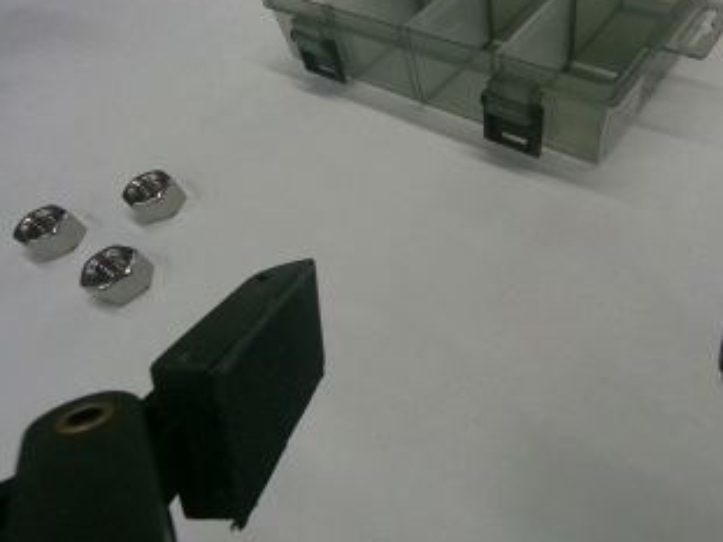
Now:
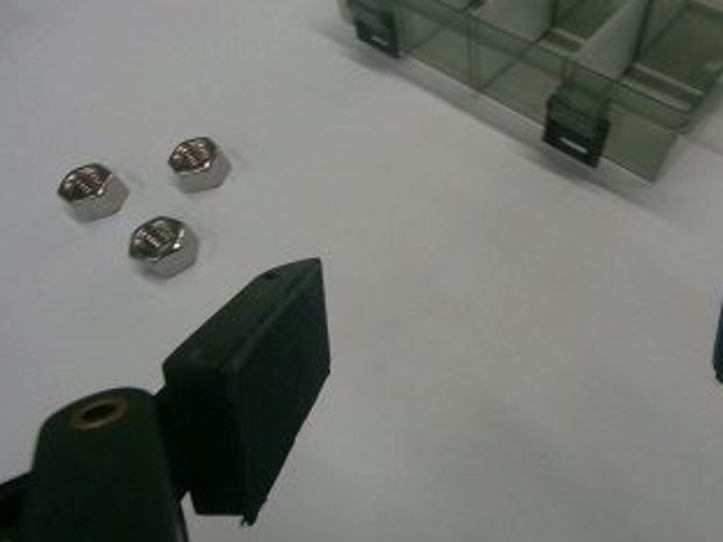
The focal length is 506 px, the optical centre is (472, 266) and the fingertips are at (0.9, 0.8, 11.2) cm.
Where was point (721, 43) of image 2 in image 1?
[648, 32]
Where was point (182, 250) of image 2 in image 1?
[135, 275]
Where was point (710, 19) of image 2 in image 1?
[642, 17]
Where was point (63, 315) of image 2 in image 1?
[15, 351]
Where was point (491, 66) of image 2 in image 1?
[432, 76]
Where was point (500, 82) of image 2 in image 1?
[445, 92]
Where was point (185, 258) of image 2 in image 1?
[139, 284]
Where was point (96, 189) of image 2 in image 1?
[50, 228]
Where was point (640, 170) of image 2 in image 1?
[582, 154]
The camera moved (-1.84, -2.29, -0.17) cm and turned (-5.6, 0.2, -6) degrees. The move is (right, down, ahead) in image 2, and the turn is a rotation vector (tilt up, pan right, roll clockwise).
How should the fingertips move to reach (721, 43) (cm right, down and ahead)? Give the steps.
Match in image 1: (648, 32)
Lens distortion: small
With the camera's turn undone = (648, 32) rotated by (5.6, -0.2, 6) degrees = (682, -10)
Disparity in y = -10 - 43 = -53 px
Pixels from centre = -10 - 266 = -276 px
Depth = (focal length * move down - pixels from centre * move ahead) / disparity = (506 * (-2.29) - (-276) * (-0.17)) / (-53) = (-1158.74 - 46.92) / (-53) = -1205.66 / (-53) = 22.7 cm
Right of the camera: about 11.3 cm
Down from the camera: about -10.2 cm
From the fingertips = (right, down, depth) - fingertips = (11.3, -10.2, 22.7) - (0.9, 0.8, 11.2) = (10.4, -11.0, 11.5) cm
If I closed now, would that point be between the fingertips? no
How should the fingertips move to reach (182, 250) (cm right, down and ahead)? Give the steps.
Match in image 1: (135, 275)
Lens distortion: small
With the camera's turn undone = (135, 275) rotated by (5.6, -0.2, 6) degrees = (134, 190)
Disparity in y = 190 - 250 = -60 px
Pixels from centre = 190 - 266 = -76 px
Depth = (focal length * move down - pixels from centre * move ahead) / disparity = (506 * (-2.29) - (-76) * (-0.17)) / (-60) = (-1158.74 - 12.92) / (-60) = -1171.66 / (-60) = 19.5 cm
Right of the camera = (x - centre x) * depth / focal length = (182 - 472) * 19.5 / 506 = -11.2 cm
Down from the camera = (y - centre y) * depth / focal length = (250 - 266) * 19.5 / 506 = -0.6 cm
From the fingertips = (right, down, depth) - fingertips = (-11.2, -0.6, 19.5) - (0.9, 0.8, 11.2) = (-12.1, -1.4, 8.3) cm
If I closed now, would that point be between the fingertips? no
